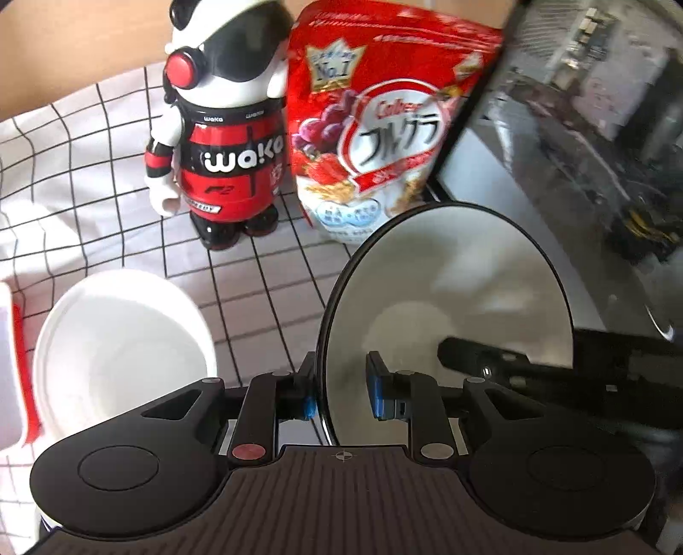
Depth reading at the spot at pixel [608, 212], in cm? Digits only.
19.3
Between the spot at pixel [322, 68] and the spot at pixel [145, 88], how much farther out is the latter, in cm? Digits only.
4.7
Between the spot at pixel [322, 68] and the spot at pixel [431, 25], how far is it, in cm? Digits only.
9.2
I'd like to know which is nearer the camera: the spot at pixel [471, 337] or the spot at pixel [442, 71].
spot at pixel [471, 337]
